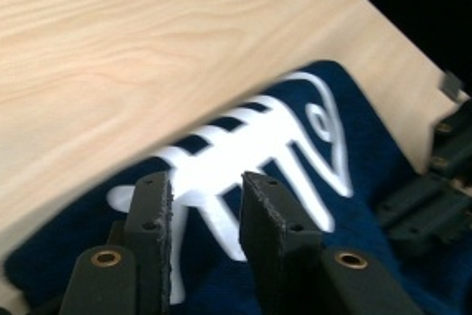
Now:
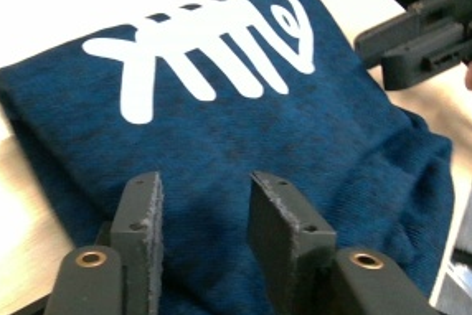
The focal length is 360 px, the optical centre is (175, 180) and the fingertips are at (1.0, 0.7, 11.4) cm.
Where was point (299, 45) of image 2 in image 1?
[332, 153]
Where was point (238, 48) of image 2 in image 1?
[283, 177]
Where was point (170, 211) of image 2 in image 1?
out of view
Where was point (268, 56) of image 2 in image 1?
[311, 181]
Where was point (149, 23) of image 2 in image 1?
[181, 156]
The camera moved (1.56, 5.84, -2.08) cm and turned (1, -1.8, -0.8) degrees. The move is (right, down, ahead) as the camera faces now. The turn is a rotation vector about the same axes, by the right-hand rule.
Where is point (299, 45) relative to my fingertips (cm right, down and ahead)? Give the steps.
In image 1: (332, 153)
Lens distortion: small
With the camera's turn undone = (332, 153) rotated by (-1, 1.8, 0.8) degrees = (346, 161)
Disparity in y = 161 − 45 = 116 px
Pixels from centre = 161 − 180 = -19 px
Depth = (focal length × move down − pixels from centre × move ahead) / disparity = (360 × 5.84 − (-19) × (-2.08)) / 116 = (2102.4 − 39.52) / 116 = 2062.88 / 116 = 17.8 cm
Right of the camera = (x − centre x) × depth / focal length = (299 − 175) × 17.8 / 360 = 6.1 cm
Down from the camera = (y − centre y) × depth / focal length = (45 − 180) × 17.8 / 360 = -6.7 cm
Offset = (right, down, depth) − fingertips = (6.1, -6.7, 17.8) − (1.0, 0.7, 11.4) = (5.1, -7.4, 6.4) cm
If I closed now, would that point be between the fingertips? no
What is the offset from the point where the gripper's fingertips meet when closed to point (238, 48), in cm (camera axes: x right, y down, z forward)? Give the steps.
In image 1: (283, 177)
Lens distortion: small
With the camera's turn undone = (283, 177) rotated by (-1, 1.8, 0.8) degrees = (295, 185)
Disparity in y = 185 − 48 = 137 px
Pixels from centre = 185 − 180 = 5 px
Depth = (focal length × move down − pixels from centre × move ahead) / disparity = (360 × 5.84 − 5 × (-2.08)) / 137 = (2102.4 − (-10.4)) / 137 = 2112.8 / 137 = 15.4 cm
Right of the camera = (x − centre x) × depth / focal length = (238 − 175) × 15.4 / 360 = 2.7 cm
Down from the camera = (y − centre y) × depth / focal length = (48 − 180) × 15.4 / 360 = -5.6 cm
Offset = (right, down, depth) − fingertips = (2.7, -5.6, 15.4) − (1.0, 0.7, 11.4) = (1.7, -6.3, 4.0) cm
If I closed now, would that point be between the fingertips? no
